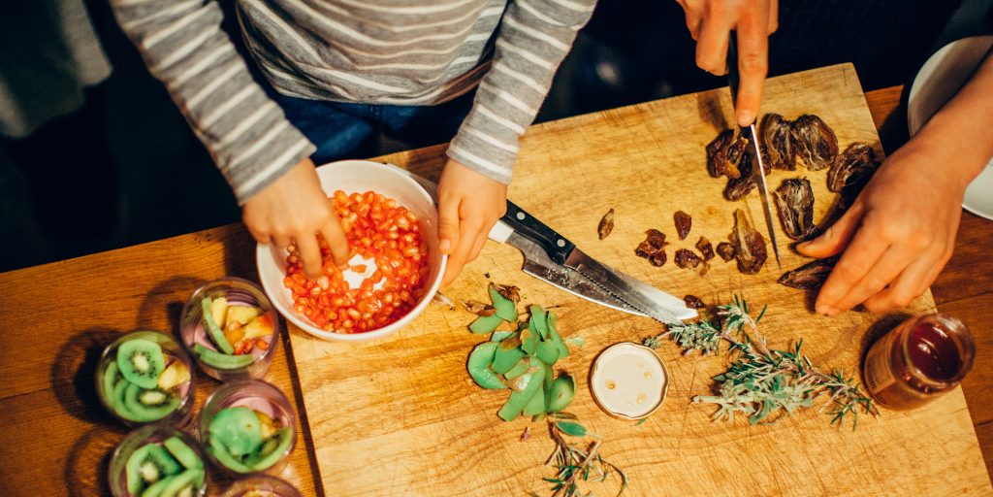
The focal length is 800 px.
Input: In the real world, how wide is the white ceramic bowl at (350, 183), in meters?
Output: 0.144 m.
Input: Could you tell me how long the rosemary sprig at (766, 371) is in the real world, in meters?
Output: 0.171 m.
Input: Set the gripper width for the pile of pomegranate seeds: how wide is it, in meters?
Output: 0.109 m.
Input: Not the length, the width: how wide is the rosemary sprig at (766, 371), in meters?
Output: 0.083 m.
